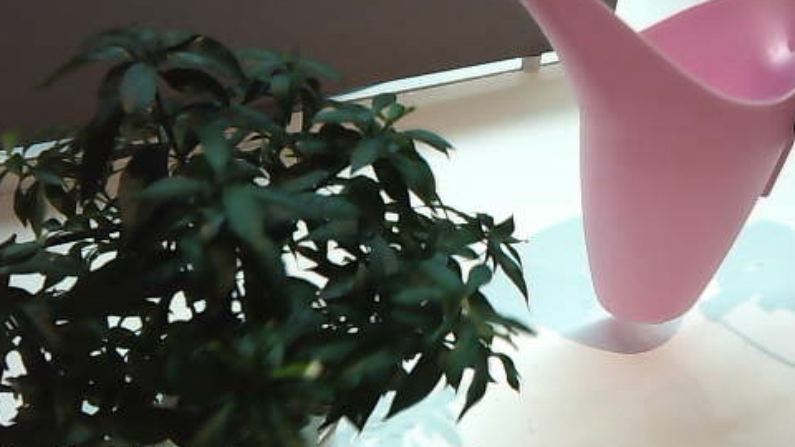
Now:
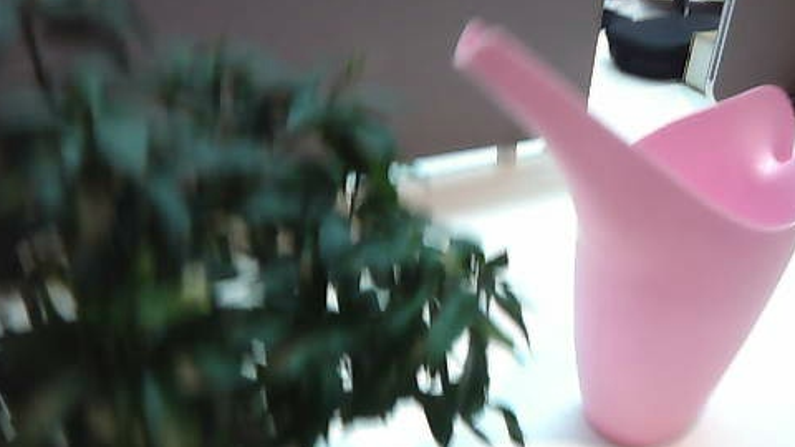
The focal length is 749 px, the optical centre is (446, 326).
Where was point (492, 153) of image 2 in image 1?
[517, 62]
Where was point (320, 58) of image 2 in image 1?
out of view
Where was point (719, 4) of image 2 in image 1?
out of view
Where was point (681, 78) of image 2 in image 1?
out of view
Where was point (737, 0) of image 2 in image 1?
out of view
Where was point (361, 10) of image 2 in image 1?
out of view
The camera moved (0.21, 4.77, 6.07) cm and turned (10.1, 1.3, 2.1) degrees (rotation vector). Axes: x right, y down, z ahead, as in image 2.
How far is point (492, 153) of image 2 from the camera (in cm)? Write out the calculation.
Same point in image 1: (517, 62)
Lens distortion: small
Without the rotation = (517, 62) rotated by (-10.1, -1.3, -2.1) degrees = (490, 201)
Parallax in y = 201 - 153 = 48 px
Pixels from centre = 201 - 326 = -125 px
Depth = (focal length · move down - pixels from centre · move ahead) / parallax = (749 · 4.77 - (-125) · 6.07) / 48 = (3572.73 - (-758.75)) / 48 = 4331.48 / 48 = 90.2 cm
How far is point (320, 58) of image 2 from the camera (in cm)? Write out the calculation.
Same point in image 1: out of view, so can't triangulate
Depth ≈ 70.3 cm
